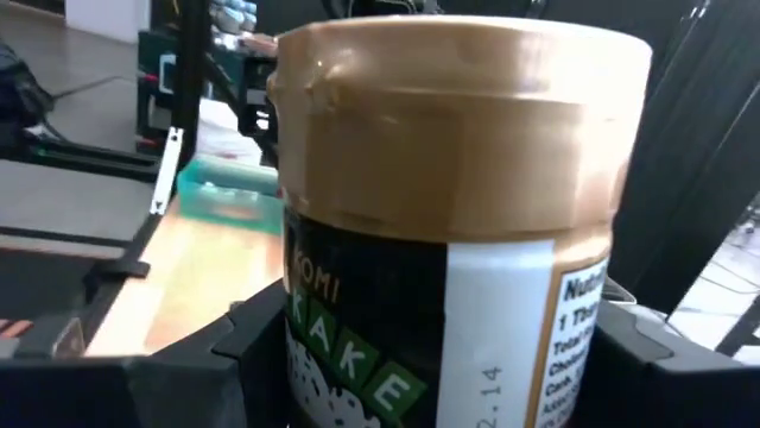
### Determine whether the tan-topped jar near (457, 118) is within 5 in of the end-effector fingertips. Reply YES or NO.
YES

